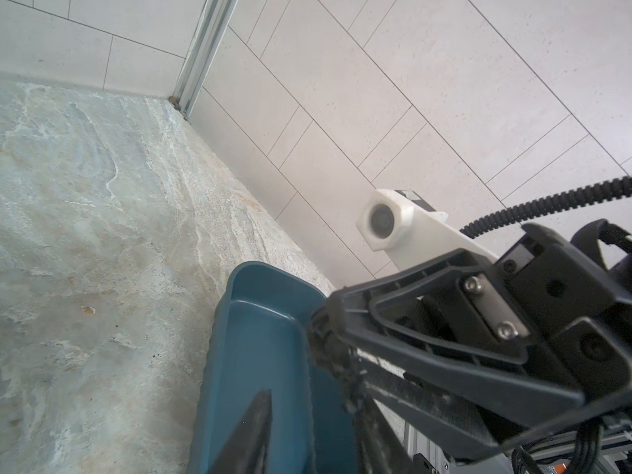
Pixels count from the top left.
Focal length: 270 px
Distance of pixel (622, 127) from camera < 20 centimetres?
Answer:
No
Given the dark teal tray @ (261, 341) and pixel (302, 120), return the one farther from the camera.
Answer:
Pixel (302, 120)
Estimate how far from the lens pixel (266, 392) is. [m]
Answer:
0.089 metres
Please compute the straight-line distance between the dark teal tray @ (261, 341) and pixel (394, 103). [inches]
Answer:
16.5 inches
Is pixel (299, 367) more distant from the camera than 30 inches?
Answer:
No
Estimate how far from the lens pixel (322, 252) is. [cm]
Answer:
60.0 centimetres
